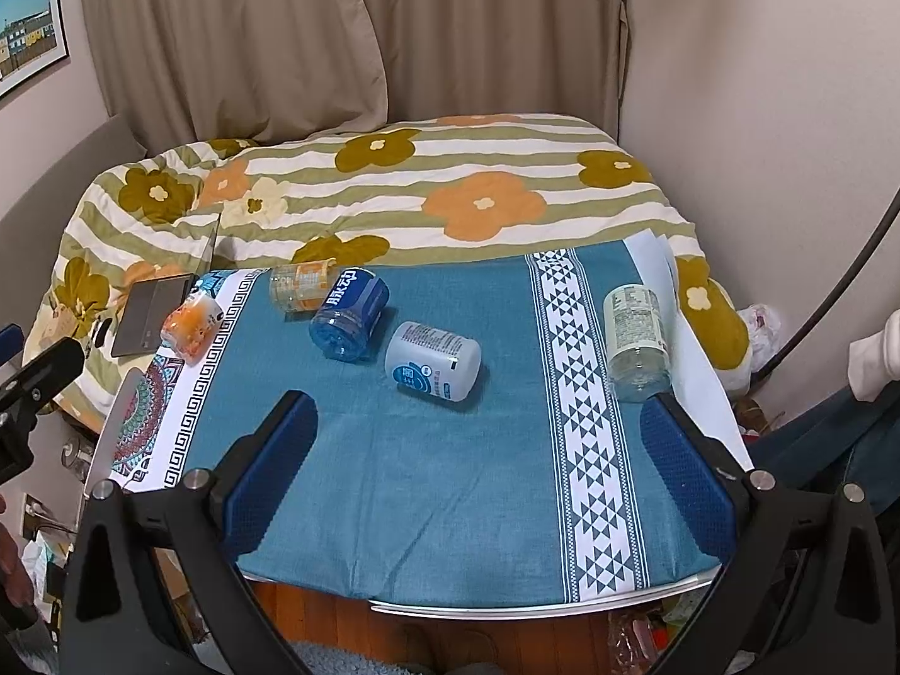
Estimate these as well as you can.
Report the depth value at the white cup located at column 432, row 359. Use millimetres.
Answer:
~337 millimetres.
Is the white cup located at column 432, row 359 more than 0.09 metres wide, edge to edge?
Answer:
No.
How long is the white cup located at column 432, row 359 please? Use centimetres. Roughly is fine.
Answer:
~9 centimetres.
